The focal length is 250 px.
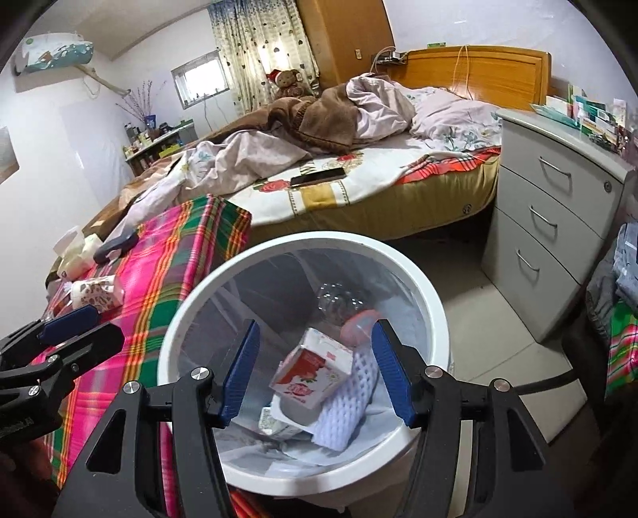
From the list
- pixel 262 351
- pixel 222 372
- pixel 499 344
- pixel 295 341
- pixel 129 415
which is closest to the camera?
pixel 129 415

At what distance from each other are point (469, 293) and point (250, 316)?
74.2 cm

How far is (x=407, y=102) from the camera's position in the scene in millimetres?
801

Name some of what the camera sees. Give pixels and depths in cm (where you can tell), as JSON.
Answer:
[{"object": "bin", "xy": [176, 319], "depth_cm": 21.5}, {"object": "pinkish lidded cup", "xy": [359, 323], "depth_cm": 22.3}, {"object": "carton", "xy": [315, 371], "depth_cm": 20.6}, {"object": "white foam net", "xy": [351, 403]}]

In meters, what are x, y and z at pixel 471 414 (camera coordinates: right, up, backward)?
(0.054, -0.051, -0.059)

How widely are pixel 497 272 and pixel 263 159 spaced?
0.876 m

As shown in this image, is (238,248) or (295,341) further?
(238,248)

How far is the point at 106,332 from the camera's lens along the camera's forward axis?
0.312 ft

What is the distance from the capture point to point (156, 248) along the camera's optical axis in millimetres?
360

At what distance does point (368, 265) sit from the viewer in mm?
238

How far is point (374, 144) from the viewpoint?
2.699 ft

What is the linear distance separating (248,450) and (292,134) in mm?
864

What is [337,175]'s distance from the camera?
0.653 metres

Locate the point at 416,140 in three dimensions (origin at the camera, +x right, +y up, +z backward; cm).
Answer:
(40.0, 48.1, -79.9)

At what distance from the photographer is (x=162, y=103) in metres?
1.890

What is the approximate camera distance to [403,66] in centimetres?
120.1

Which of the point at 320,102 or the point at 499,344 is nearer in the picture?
the point at 499,344

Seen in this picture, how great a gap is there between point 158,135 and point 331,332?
2.788m
